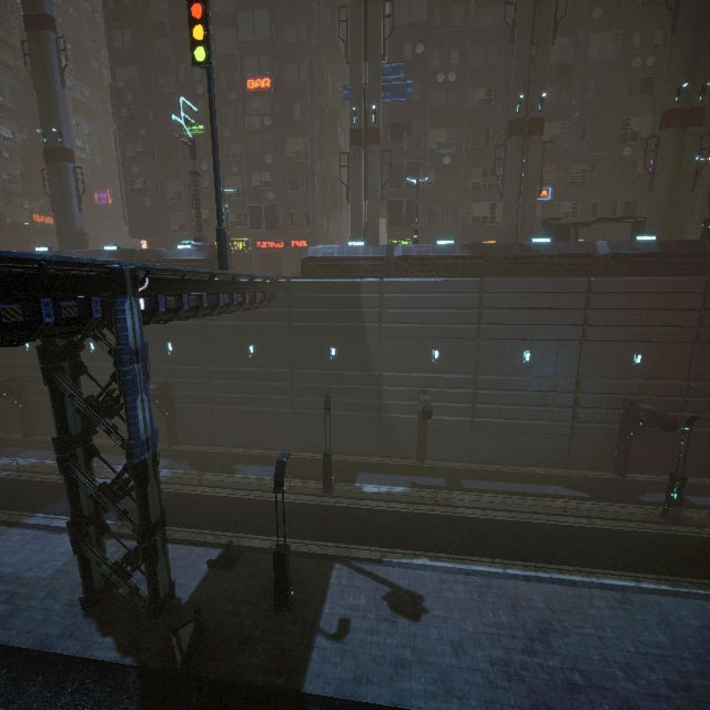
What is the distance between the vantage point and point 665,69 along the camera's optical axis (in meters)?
26.7

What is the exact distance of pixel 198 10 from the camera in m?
13.5

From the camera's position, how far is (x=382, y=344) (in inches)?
904

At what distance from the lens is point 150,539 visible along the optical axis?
11.8 metres

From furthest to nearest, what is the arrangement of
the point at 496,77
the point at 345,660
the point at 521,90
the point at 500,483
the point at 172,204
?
the point at 172,204, the point at 496,77, the point at 521,90, the point at 500,483, the point at 345,660

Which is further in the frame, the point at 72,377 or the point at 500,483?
the point at 500,483

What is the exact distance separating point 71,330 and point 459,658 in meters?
14.9

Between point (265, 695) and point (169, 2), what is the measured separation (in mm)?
45967

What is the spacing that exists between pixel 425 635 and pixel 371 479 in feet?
32.3

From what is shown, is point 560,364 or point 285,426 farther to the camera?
point 285,426

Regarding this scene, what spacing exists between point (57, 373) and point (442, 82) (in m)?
33.7

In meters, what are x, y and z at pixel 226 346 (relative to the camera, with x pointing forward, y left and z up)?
(24.50, 8.84, 0.57)

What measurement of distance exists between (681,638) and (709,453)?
14724mm

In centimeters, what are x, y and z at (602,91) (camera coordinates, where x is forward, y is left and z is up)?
(2792, -1950, 2072)

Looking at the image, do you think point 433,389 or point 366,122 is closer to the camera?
point 433,389

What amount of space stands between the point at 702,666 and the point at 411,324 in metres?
17.8

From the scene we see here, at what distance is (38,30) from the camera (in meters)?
26.3

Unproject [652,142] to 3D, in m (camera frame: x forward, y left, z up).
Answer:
(28.09, -23.57, 16.81)

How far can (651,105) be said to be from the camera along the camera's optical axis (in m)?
27.7

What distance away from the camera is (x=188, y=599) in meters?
13.2

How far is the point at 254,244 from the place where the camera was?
1339 inches

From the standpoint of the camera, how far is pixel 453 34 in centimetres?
2862

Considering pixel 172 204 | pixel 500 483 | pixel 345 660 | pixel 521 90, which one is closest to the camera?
pixel 345 660
